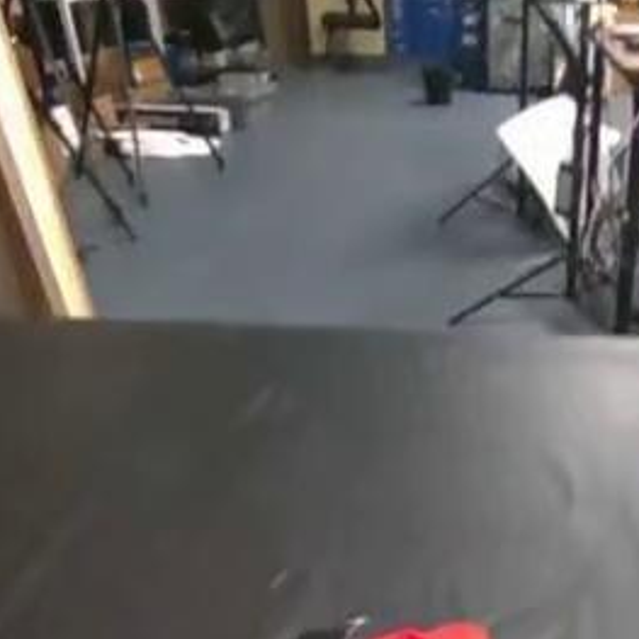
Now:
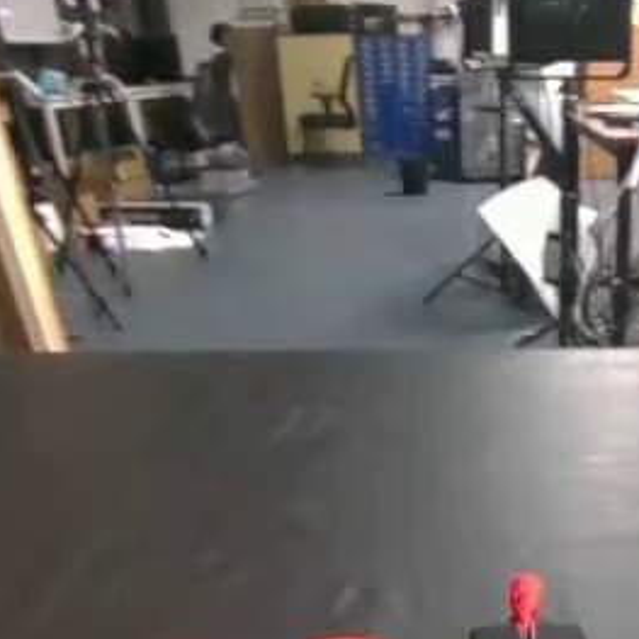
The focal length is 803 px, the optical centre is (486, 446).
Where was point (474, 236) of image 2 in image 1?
[494, 155]
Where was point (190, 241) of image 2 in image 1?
[207, 149]
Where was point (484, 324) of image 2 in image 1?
[498, 249]
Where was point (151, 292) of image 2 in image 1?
[167, 202]
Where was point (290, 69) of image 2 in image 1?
out of view
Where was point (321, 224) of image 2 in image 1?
[340, 134]
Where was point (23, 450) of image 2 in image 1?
[21, 424]
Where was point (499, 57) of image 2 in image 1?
out of view
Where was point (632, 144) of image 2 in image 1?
out of view
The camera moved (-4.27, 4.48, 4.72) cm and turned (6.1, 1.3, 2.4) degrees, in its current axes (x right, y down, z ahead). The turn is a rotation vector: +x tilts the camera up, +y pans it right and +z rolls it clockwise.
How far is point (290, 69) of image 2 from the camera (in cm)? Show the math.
Same point in image 1: out of view, so can't triangulate
Estimated depth ≈ 669.3 cm
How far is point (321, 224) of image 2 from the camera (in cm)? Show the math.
Same point in image 1: (340, 134)
Lens distortion: small
Without the rotation = (340, 134) rotated by (-6.1, -1.3, -2.4) degrees = (316, 234)
Disparity in y = 234 − 224 = 10 px
Pixels from centre = 234 − 446 = -212 px
Depth = (focal length × move down − pixels from centre × move ahead) / disparity = (803 × 4.48 − (-212) × 4.72) / 10 = (3597.44 − (-1000.64)) / 10 = 4598.08 / 10 = 459.8 cm
